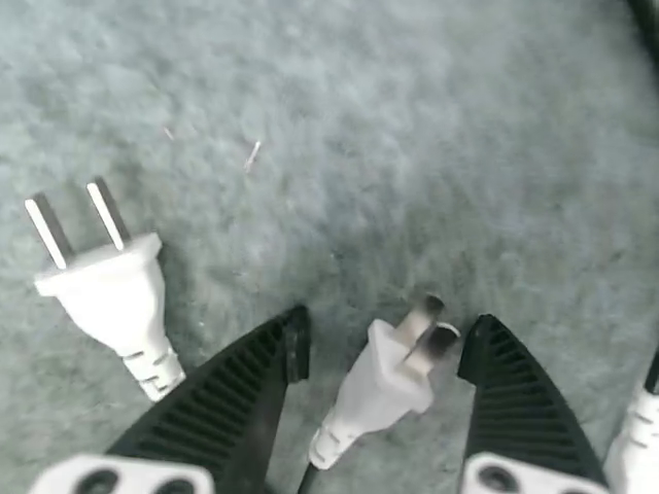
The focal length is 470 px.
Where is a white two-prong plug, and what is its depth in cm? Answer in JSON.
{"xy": [381, 386], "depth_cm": 10.6}
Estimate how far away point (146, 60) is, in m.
0.10
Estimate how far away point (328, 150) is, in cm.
10.6
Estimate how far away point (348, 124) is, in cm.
10.5
